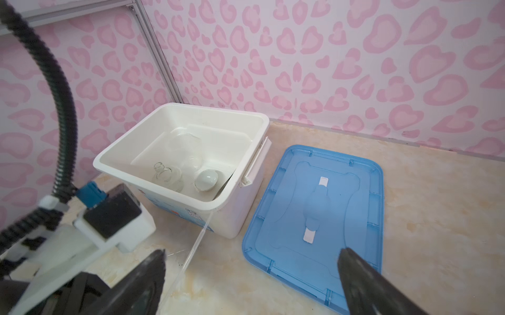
[request] Starting from the middle of the photo, should the arm slide left or right to avoid the blue lid at pixel column 332, row 213?
A. left B. right
[reply] A
[request] Moving the blue lid at pixel column 332, row 213 away from the photo's centre by pulling: which side is the puller on, right or left?
A. right B. left
[reply] A
